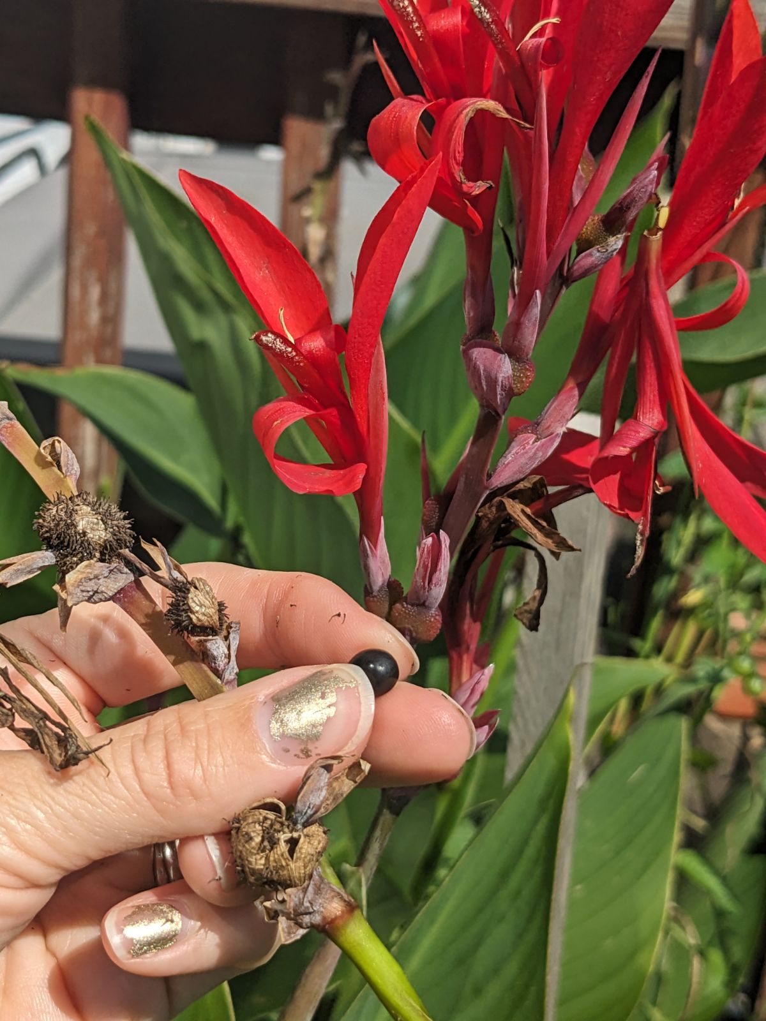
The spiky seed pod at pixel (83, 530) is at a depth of 255 mm.
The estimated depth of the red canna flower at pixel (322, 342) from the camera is 275 mm.
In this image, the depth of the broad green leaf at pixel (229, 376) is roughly 436 mm.
